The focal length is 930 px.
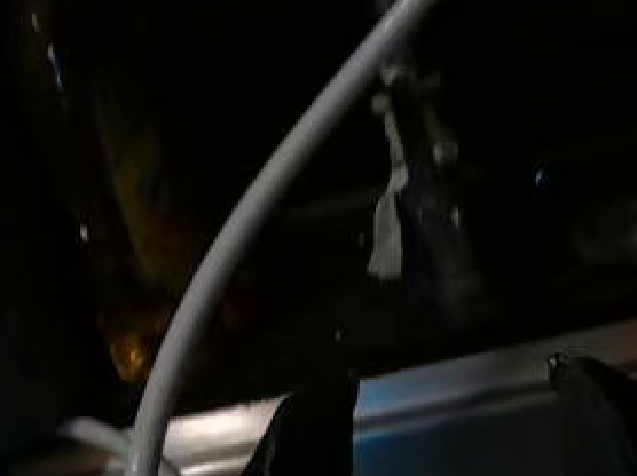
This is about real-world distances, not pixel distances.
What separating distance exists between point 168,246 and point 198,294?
5.79 inches

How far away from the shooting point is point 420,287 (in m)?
0.490

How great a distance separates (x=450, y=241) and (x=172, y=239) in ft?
0.472

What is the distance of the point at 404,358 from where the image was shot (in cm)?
45.8

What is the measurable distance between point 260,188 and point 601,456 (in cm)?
28.0

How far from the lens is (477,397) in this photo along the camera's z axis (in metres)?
0.431

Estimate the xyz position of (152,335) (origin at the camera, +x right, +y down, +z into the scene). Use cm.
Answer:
(-8.5, 5.0, 48.7)

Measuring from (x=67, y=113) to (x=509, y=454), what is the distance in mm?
265

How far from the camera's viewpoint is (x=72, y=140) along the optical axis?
1.511 feet

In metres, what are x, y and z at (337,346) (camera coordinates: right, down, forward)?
(0.010, 0.056, 0.483)

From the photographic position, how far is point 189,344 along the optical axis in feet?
1.108

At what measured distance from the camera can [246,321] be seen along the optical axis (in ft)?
1.754

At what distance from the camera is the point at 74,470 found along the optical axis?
0.467m

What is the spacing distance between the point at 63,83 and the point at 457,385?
0.236m

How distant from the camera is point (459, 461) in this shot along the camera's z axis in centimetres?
43.1

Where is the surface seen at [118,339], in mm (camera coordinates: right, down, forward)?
(-104, 53, 493)

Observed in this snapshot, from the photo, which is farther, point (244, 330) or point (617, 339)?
point (244, 330)

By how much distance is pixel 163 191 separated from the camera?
49.1cm

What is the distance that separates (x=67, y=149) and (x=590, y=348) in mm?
269
